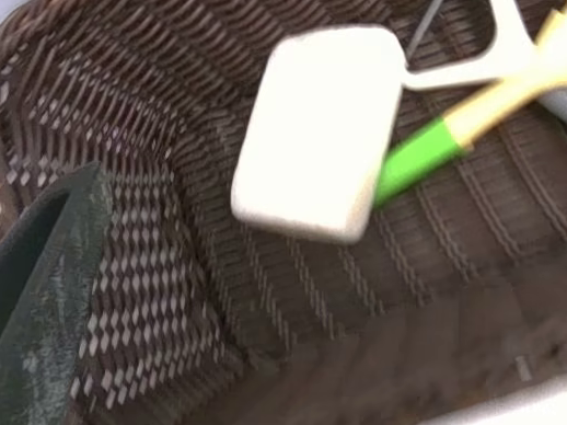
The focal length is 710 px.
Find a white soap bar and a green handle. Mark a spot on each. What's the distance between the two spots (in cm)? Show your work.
White soap bar: pixel (333, 77), depth ~ 29.9 cm
Green handle: pixel (429, 148), depth ~ 28.0 cm
Offset in the image plane ~ 4.9 cm
Depth offset = 29.9 - 28.0 = 1.9 cm
Total distance = sqrt(offset in the image plane**2 + depth offset**2) = sqrt(4.9**2 + 1.9**2) = 5.3 cm
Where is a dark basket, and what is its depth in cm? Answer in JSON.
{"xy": [279, 347], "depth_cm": 31.9}
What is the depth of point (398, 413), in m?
0.21
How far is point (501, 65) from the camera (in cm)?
27.3
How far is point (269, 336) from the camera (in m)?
0.32
